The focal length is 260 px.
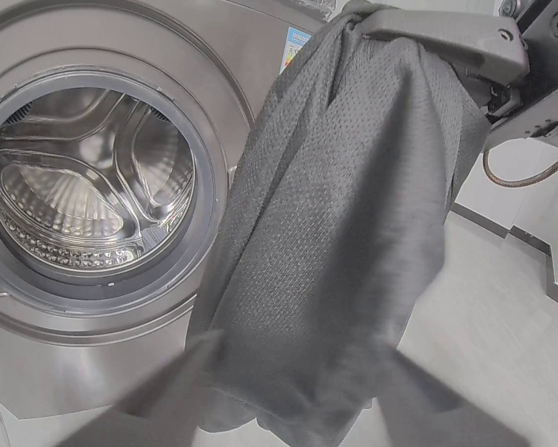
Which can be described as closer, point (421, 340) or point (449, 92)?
point (449, 92)

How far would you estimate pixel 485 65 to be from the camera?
0.076 metres

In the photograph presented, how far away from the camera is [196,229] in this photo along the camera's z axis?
363 mm

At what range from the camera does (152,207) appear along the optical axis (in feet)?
1.982

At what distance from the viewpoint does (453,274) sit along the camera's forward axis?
1.152 m

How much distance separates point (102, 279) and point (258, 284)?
0.389 metres

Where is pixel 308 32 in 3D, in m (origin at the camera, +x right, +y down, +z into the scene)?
(0.040, -0.260, 0.289)

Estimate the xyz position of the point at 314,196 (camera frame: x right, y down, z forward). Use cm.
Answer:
(1.3, -1.0, 9.2)

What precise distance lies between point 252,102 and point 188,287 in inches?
11.84

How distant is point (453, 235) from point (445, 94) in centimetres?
193.1

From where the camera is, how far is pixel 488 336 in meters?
0.790

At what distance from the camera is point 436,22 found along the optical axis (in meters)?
0.076

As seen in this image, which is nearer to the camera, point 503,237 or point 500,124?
point 500,124

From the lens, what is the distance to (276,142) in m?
0.096

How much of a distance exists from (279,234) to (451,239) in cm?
184.8

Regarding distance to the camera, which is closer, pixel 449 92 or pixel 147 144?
pixel 449 92

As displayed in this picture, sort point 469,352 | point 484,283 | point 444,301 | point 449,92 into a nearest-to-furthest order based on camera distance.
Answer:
1. point 449,92
2. point 469,352
3. point 444,301
4. point 484,283

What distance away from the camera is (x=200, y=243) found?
0.373 m

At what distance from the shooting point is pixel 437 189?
78 mm

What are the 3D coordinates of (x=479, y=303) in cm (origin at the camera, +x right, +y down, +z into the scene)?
(92.3, 39.3, 96.8)

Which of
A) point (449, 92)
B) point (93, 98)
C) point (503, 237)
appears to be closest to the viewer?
point (449, 92)

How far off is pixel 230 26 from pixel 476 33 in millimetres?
259

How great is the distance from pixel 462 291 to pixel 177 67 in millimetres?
1364
